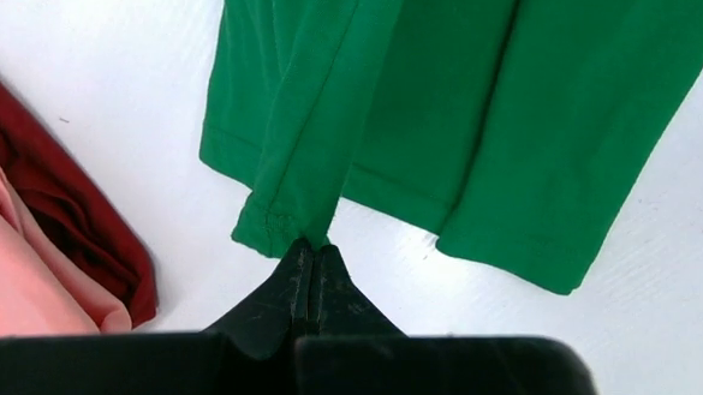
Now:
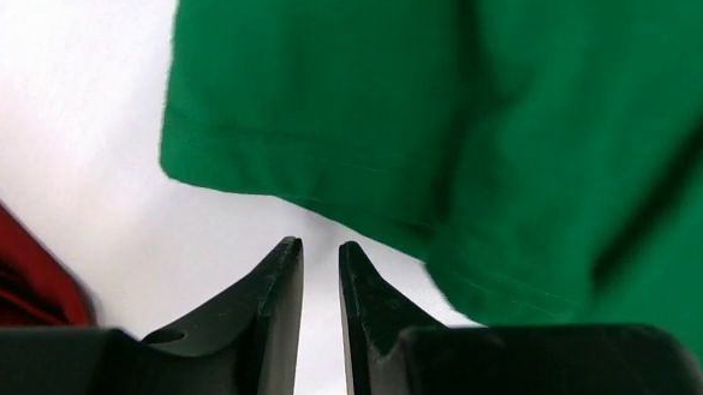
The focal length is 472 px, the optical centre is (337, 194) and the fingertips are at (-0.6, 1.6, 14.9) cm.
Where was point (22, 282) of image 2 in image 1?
[110, 246]
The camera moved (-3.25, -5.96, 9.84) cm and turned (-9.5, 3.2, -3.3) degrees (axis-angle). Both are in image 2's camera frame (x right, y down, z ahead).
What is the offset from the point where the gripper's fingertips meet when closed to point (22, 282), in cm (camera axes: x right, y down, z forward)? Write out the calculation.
In image 1: (110, 246)
Lens distortion: small
Corrected for the turn = (110, 246) rotated by (9.5, -3.2, 3.3) degrees = (77, 154)
Parallax in y = 154 − 282 = -128 px
Pixels from centre = 154 − 194 = -40 px
Depth = (focal length × move down − pixels from centre × move ahead) ÷ parallax = (472 × (-5.96) − (-40) × 9.84) ÷ (-128) = (-2813.12 − (-393.6)) ÷ (-128) = -2419.52 ÷ (-128) = 18.9 cm
Right of the camera ≈ -12.8 cm
Down from the camera ≈ 3.6 cm
From the fingertips = (right, down, depth) − fingertips = (-12.8, 3.6, 18.9) − (-0.6, 1.6, 14.9) = (-12.2, 2.0, 4.0) cm
Is that point where the fingertips would close? no
